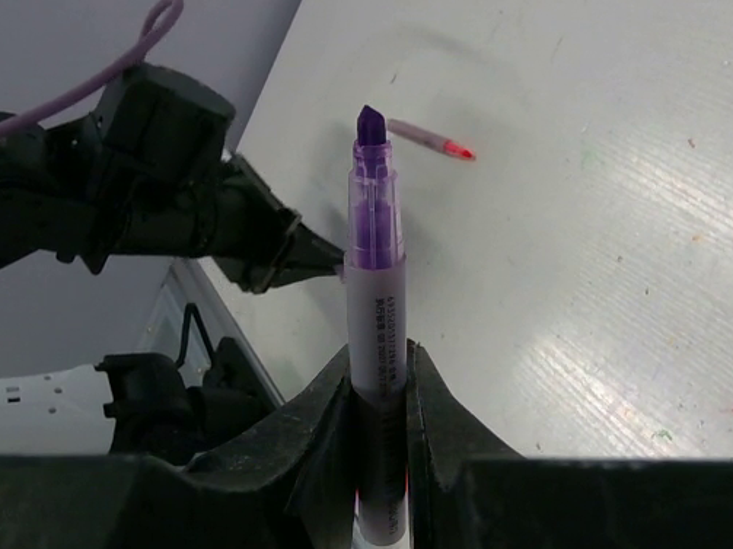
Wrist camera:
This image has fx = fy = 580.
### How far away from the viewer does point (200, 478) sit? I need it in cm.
roughly 6.9 cm

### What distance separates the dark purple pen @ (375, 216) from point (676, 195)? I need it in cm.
roughly 28.4 cm

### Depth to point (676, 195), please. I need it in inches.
roughly 12.4 in

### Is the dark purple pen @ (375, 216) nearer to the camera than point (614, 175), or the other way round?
the dark purple pen @ (375, 216)

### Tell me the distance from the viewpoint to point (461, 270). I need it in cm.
roughly 42.2 cm

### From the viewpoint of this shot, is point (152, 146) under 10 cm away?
no

